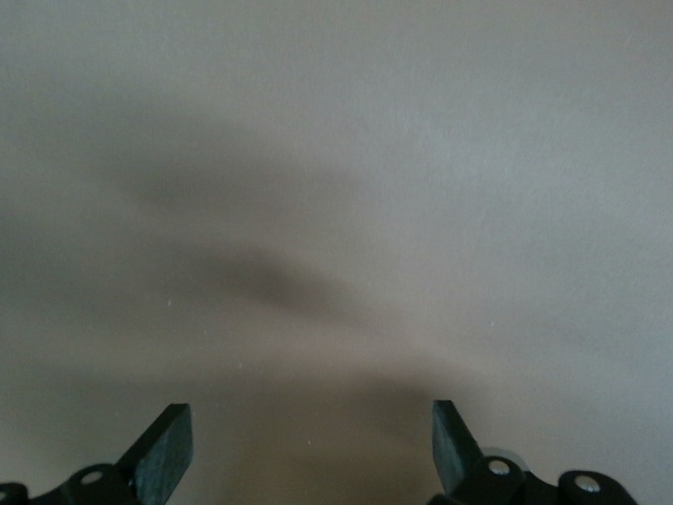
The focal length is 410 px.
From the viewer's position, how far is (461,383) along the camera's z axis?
288 mm

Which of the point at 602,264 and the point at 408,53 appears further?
the point at 602,264

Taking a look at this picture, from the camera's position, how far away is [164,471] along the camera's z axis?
12.7 cm

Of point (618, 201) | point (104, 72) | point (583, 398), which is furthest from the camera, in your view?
point (583, 398)

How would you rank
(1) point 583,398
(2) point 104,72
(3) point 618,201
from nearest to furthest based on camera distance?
(2) point 104,72 → (3) point 618,201 → (1) point 583,398

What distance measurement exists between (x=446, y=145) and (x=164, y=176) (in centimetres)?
17.4

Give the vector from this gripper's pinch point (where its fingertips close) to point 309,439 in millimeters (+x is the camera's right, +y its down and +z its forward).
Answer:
(-12, 72, 134)

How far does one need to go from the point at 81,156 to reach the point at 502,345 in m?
0.298

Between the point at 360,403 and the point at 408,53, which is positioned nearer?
the point at 408,53

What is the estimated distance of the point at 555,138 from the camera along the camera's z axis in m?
0.247

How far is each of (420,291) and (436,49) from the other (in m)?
0.147

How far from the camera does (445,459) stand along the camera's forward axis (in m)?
0.130

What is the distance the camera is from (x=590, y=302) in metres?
0.274

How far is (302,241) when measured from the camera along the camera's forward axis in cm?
26.1

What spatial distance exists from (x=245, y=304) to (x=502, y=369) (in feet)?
0.604

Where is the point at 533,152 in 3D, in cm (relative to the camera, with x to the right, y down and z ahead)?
(11.9, -6.5, 24.9)

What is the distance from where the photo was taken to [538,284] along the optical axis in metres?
0.271

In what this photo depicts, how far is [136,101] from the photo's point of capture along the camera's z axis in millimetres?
238

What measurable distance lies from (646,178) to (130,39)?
1.055ft

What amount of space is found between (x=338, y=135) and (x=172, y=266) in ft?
0.442

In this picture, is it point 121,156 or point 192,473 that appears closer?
point 121,156

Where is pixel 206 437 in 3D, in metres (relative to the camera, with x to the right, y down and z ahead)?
(-0.098, 0.132, 0.297)

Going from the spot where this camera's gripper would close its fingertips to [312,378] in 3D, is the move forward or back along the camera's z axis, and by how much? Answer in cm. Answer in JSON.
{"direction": "forward", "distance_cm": 12.2}

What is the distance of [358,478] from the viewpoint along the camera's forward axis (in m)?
0.308

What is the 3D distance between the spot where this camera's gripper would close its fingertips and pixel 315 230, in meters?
0.124

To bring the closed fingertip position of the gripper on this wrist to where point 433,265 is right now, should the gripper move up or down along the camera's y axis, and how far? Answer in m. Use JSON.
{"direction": "up", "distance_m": 0.057}

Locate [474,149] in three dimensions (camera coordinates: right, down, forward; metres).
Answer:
(0.083, -0.066, 0.248)
